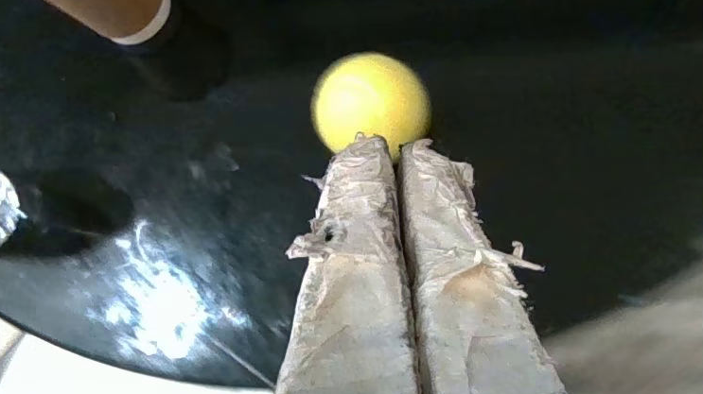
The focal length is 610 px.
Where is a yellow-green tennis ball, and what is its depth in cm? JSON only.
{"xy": [370, 94], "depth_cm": 32.9}
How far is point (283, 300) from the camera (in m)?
0.381
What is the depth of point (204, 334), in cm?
39.0
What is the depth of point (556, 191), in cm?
35.6
